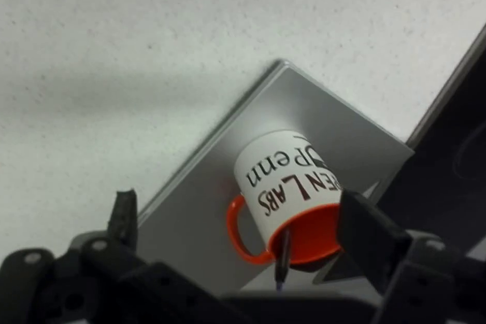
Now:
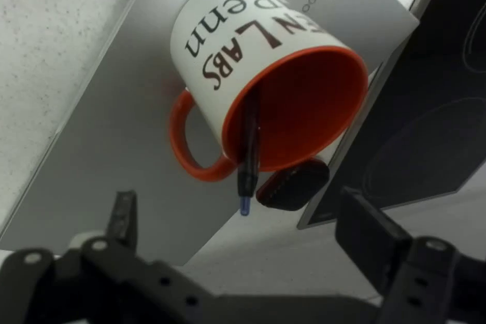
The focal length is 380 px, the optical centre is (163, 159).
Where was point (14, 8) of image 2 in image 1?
[138, 141]
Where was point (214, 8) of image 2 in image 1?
[268, 156]
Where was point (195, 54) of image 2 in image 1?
[253, 185]
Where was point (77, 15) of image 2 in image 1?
[175, 144]
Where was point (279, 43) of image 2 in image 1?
[308, 197]
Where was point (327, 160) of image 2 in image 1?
hidden
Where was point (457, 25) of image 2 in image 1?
[446, 150]
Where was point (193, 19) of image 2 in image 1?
[252, 159]
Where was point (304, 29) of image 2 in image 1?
[324, 187]
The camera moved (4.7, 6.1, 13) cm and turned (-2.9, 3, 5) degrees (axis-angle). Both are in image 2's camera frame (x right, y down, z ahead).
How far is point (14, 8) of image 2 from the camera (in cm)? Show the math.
Match in image 1: (138, 141)
Lens distortion: small
Without the rotation = (138, 141) rotated by (2.9, -3, -5) degrees = (115, 125)
Parallax in y = 125 − 8 = 117 px
Pixels from centre = 125 − 159 = -34 px
Depth = (focal length × move down − pixels from centre × move ahead) ÷ parallax = (380 × 6.1 − (-34) × 13) ÷ 117 = (2318 − (-442)) ÷ 117 = 2760 ÷ 117 = 23.6 cm
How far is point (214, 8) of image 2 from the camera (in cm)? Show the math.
Match in image 1: (268, 156)
Lens distortion: small
Without the rotation = (268, 156) rotated by (2.9, -3, -5) degrees = (246, 129)
Parallax in y = 129 − 8 = 121 px
Pixels from centre = 129 − 159 = -30 px
Depth = (focal length × move down − pixels from centre × move ahead) ÷ parallax = (380 × 6.1 − (-30) × 13) ÷ 121 = (2318 − (-390)) ÷ 121 = 2708 ÷ 121 = 22.4 cm
